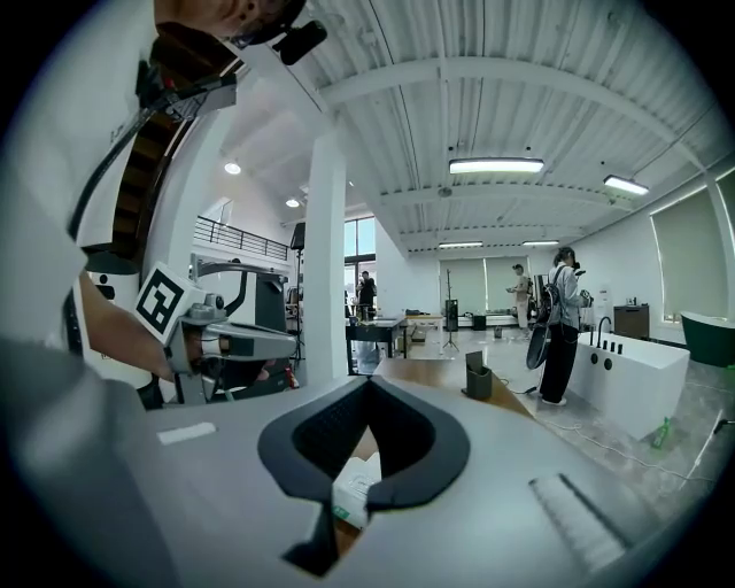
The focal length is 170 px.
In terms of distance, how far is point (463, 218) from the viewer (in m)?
3.423

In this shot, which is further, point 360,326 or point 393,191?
point 393,191

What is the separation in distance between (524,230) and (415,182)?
3.291 m

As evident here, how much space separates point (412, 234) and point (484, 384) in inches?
167.56

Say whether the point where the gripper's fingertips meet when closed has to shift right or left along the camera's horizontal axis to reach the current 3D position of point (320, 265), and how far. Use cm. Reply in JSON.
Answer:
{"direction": "left", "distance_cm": 32.3}

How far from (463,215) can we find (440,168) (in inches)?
64.73

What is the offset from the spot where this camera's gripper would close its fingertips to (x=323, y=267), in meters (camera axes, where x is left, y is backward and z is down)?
(0.305, -1.032, -0.221)

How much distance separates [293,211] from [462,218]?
6893mm

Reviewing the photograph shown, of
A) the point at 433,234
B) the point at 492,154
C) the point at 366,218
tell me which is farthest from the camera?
the point at 366,218

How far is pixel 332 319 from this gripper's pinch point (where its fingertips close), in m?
1.052

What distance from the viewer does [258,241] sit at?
626.9cm

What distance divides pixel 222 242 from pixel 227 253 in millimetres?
421

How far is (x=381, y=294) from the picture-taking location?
5.991m

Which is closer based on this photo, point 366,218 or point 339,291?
point 339,291

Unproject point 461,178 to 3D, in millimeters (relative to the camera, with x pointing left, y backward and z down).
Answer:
(-1349, -2123, -1677)

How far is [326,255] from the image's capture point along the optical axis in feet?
3.722

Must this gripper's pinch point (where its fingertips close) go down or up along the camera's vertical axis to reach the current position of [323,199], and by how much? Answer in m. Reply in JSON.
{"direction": "up", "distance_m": 0.740}

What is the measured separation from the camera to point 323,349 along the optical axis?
3.649 feet

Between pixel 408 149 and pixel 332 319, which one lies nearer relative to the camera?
pixel 332 319

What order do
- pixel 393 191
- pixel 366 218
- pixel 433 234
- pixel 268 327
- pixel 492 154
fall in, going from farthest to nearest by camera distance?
pixel 366 218 → pixel 433 234 → pixel 393 191 → pixel 492 154 → pixel 268 327

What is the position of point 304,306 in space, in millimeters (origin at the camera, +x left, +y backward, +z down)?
(455, -1173, 99)

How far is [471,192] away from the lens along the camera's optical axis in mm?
2203

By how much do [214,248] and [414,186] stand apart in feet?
20.847

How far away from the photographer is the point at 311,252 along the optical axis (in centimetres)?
117.5

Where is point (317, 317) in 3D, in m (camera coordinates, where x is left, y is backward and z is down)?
(0.351, -1.135, 0.172)

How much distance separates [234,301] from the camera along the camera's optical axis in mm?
909

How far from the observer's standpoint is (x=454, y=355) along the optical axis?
2.936 meters
